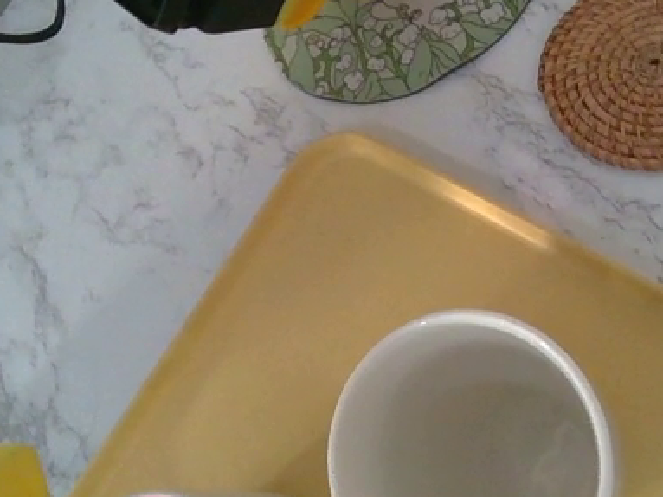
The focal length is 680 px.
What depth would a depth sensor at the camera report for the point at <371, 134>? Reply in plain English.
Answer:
The point at <371, 134> appears at a camera distance of 0.361m.
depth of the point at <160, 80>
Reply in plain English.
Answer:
Seen from the camera, the point at <160, 80> lies at a depth of 0.452m.
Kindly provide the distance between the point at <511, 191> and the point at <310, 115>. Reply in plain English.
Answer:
Straight-line distance, the point at <511, 191> to the point at <310, 115>: 0.128m.
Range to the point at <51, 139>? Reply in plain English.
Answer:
Looking through the camera, the point at <51, 139> is about 0.484m away.
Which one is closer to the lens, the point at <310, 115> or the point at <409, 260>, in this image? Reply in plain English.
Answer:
Between the point at <310, 115> and the point at <409, 260>, the one more in the foreground is the point at <409, 260>.
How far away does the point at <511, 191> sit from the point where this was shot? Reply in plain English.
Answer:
The distance from the camera to the point at <511, 191> is 0.315m.
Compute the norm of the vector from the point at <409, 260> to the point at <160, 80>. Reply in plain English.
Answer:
Taking depth into account, the point at <409, 260> and the point at <160, 80> are 0.229m apart.
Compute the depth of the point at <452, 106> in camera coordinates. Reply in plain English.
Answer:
The point at <452, 106> is at a depth of 0.344m.
